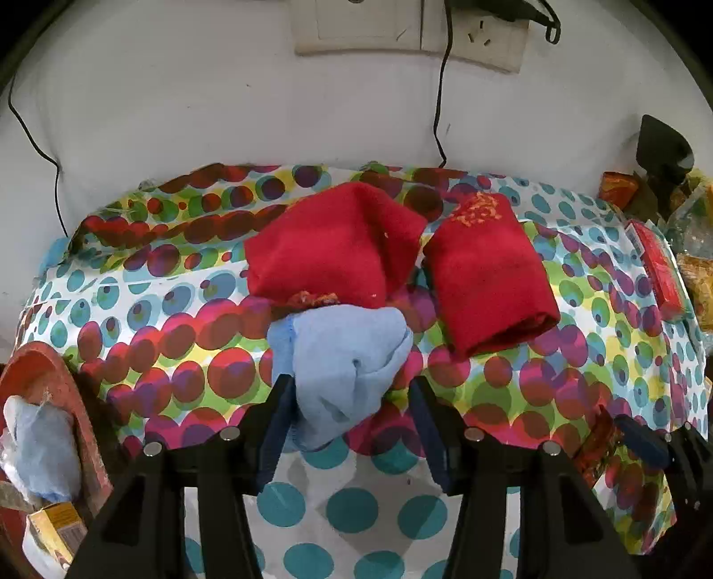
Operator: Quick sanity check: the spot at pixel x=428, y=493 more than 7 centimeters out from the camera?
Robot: yes
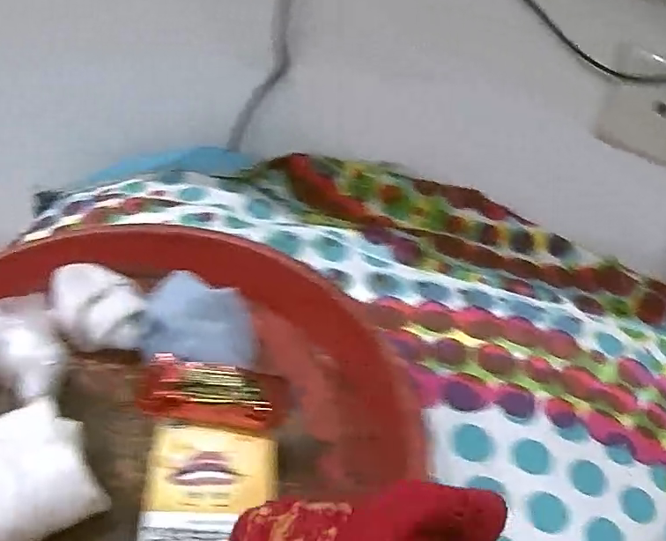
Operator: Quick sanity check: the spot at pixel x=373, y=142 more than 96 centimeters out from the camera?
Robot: no
